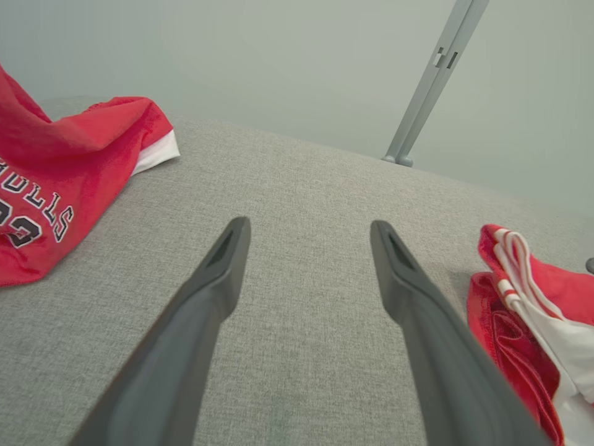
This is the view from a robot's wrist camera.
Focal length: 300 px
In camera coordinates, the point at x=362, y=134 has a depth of 71.4 centimeters.
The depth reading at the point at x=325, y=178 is 33.6 centimeters.
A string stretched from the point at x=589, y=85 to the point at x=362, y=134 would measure 53.1 centimeters.
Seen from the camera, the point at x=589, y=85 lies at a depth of 64.5 centimeters.
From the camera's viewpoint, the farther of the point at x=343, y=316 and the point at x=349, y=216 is the point at x=349, y=216.
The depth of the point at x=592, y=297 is 23.2 centimeters.
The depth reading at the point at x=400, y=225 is 30.1 centimeters.
